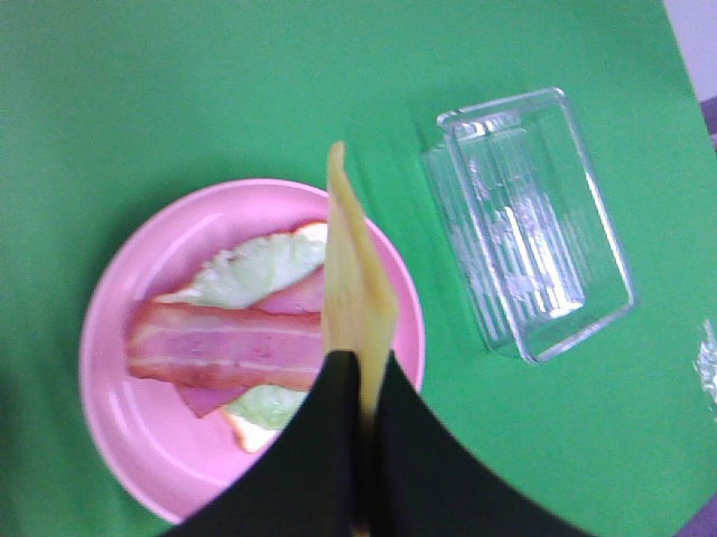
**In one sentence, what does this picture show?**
A gripper with a pale yellow tip reaches over a pink plate of bacon-like and leafy food, with a clear container beside it on a green surface.

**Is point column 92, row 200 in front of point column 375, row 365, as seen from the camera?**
nope

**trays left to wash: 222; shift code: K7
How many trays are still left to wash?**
222 trays

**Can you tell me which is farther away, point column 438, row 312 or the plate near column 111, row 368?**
I'd go with point column 438, row 312.

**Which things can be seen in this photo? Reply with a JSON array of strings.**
["plate", "bacon-like strip", "lettuce-like leaves", "clear container", "gripper", "green surface"]

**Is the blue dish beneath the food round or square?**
Round, but it's pink, not blue

